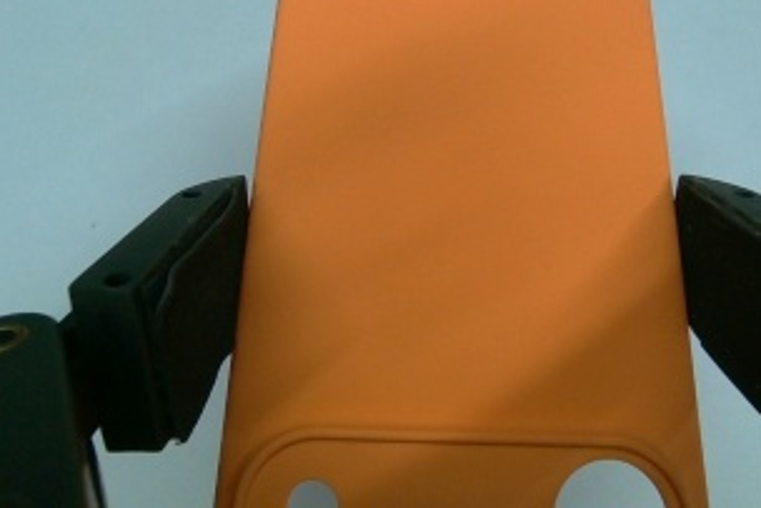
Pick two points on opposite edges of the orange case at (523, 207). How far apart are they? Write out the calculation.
Actual span ≈ 6.9 cm
Endpoints: (254, 207), (672, 207)
Span in the image = 672 - 254 = 418 px
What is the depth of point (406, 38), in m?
0.095
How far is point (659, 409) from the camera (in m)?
0.081
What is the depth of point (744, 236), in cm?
7.8
